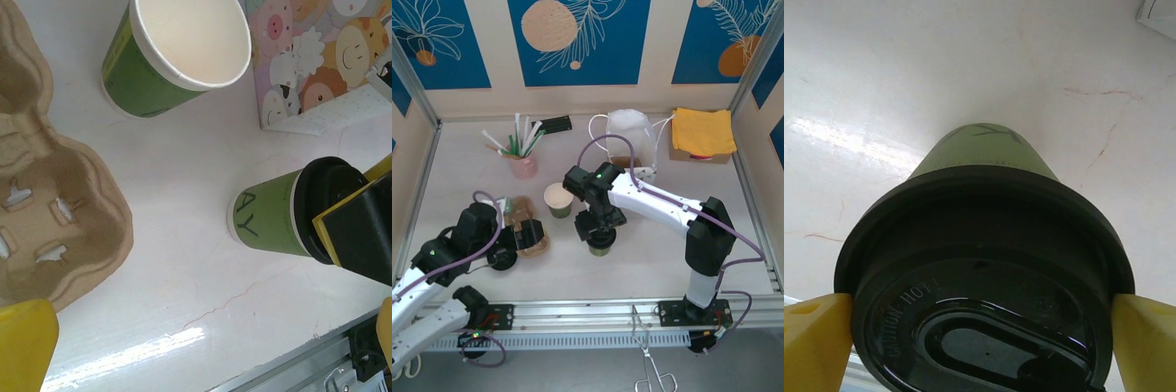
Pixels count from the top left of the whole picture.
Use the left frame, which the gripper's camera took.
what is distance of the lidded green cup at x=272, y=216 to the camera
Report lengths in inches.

10.5

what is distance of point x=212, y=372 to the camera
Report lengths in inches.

11.9

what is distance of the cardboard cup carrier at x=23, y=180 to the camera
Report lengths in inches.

8.7

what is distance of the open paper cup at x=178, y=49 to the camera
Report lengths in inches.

10.9

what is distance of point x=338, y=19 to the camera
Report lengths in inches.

11.1

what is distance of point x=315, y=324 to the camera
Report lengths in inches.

15.4

